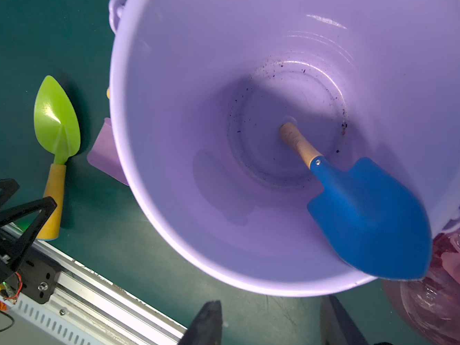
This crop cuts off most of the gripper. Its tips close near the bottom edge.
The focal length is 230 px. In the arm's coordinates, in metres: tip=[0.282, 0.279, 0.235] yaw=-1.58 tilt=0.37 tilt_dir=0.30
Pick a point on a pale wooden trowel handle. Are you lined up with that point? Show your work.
Pale wooden trowel handle: pixel (292, 137)
Spot straight below the gripper: (273, 247)
Offset right in the picture ≈ 0.013 m
Offset up in the picture ≈ 0.080 m
Picture right, in the arm's axes = (cos(yaw), sin(yaw)) = (cos(-1.58), sin(-1.58)) = (-0.009, -1.000)
Picture up, in the arm's axes = (-sin(yaw), cos(yaw)) = (1.000, -0.009)
Move = offset right · picture right + offset up · picture up = 0.013 · (-0.009, -1.000) + 0.080 · (1.000, -0.009) = (0.080, -0.014) m
Target = tip + move = (0.282, 0.279) + (0.080, -0.014) = (0.362, 0.265) m
Distance to move = √(0.080² + (-0.014)²) = 0.081 m
Lined up (within 0.02 m)? 0.081 ≥ 0.02, so no
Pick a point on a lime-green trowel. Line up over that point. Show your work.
Lime-green trowel: pixel (56, 123)
Spot straight below the gripper: (273, 247)
Offset right in the picture ≈ -0.309 m
Offset up in the picture ≈ 0.101 m
Picture right, in the arm's axes = (cos(yaw), sin(yaw)) = (cos(-1.58), sin(-1.58)) = (-0.009, -1.000)
Picture up, in the arm's axes = (-sin(yaw), cos(yaw)) = (1.000, -0.009)
Move = offset right · picture right + offset up · picture up = -0.309 · (-0.009, -1.000) + 0.101 · (1.000, -0.009) = (0.104, 0.308) m
Target = tip + move = (0.282, 0.279) + (0.104, 0.308) = (0.386, 0.587) m
Distance to move = √(0.104² + 0.308²) = 0.325 m
Already lined up (within 0.02 m)? 0.325 ≥ 0.02, so no
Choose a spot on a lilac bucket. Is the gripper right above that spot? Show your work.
Lilac bucket: pixel (377, 66)
Spot straight below the gripper: (273, 247)
Offset right in the picture ≈ 0.084 m
Offset up in the picture ≈ 0.132 m
Picture right, in the arm's axes = (cos(yaw), sin(yaw)) = (cos(-1.58), sin(-1.58)) = (-0.009, -1.000)
Picture up, in the arm's axes = (-sin(yaw), cos(yaw)) = (1.000, -0.009)
Move = offset right · picture right + offset up · picture up = 0.084 · (-0.009, -1.000) + 0.132 · (1.000, -0.009) = (0.131, -0.085) m
Target = tip + move = (0.282, 0.279) + (0.131, -0.085) = (0.413, 0.194) m
Distance to move = √(0.131² + (-0.085)²) = 0.156 m
Lined up (within 0.02 m)? 0.156 ≥ 0.02, so no
